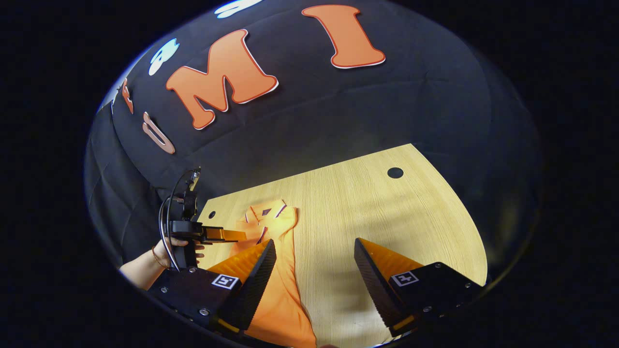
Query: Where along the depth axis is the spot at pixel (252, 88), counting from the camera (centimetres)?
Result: 35.5
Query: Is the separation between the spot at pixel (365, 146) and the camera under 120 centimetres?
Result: Yes.
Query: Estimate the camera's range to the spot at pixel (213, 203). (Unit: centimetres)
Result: 74.2
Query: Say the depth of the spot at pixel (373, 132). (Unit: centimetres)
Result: 49.6
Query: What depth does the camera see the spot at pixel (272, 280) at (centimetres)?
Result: 31.0
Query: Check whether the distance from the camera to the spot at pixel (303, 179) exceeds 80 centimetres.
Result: No.
